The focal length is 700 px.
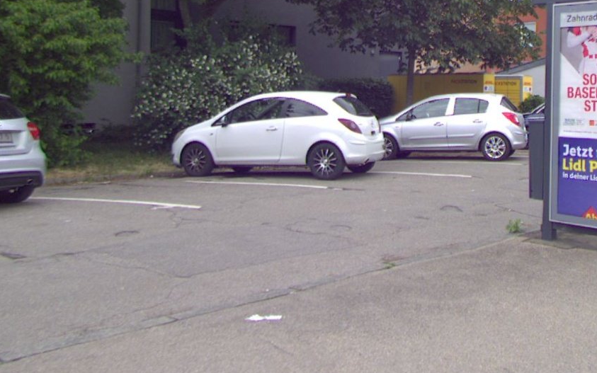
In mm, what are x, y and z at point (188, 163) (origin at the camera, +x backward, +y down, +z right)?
(-12799, -405, -1916)

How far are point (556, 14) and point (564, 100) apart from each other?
79 centimetres

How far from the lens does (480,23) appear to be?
1829 cm

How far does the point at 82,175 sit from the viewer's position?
13252mm

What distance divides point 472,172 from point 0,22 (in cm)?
827

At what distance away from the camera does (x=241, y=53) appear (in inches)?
609

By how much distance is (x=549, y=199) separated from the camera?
262 inches

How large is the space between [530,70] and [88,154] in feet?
48.8

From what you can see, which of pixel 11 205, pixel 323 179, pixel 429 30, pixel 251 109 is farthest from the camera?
pixel 429 30

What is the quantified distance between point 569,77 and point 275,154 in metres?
6.37

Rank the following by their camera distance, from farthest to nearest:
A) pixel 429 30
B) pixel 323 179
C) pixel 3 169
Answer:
pixel 429 30 > pixel 323 179 > pixel 3 169

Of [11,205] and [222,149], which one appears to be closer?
[11,205]

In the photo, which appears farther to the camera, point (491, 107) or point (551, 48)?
point (491, 107)

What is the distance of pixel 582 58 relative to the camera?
625 cm

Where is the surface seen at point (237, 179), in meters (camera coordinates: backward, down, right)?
(-11.85, -0.13, -0.98)

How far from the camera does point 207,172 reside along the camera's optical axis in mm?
12660

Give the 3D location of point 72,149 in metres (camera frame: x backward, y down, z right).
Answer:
(-15.80, -0.81, -4.85)

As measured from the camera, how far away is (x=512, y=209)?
9177mm

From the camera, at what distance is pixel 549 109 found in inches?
260

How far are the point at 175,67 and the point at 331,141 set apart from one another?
17.0ft

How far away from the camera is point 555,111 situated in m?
6.46

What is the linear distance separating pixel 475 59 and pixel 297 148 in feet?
27.6
